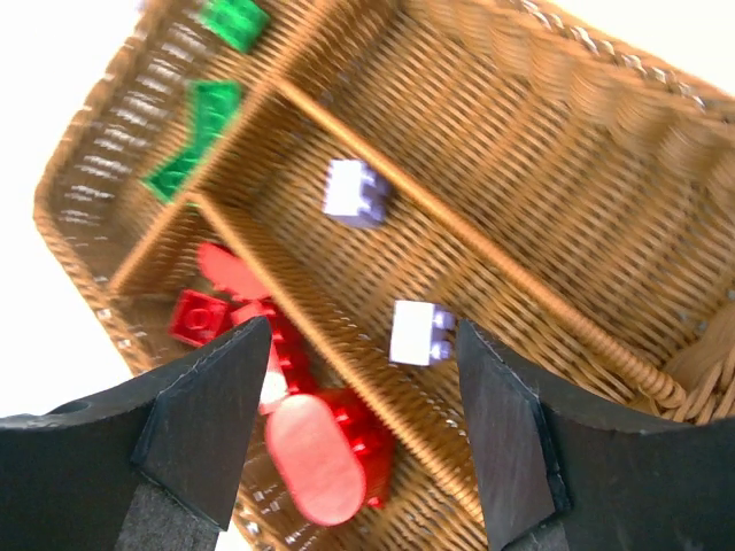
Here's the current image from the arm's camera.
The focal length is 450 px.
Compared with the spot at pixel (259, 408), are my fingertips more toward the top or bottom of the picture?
Top
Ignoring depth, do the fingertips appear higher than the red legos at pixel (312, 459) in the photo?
Yes
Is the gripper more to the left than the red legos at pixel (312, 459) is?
No
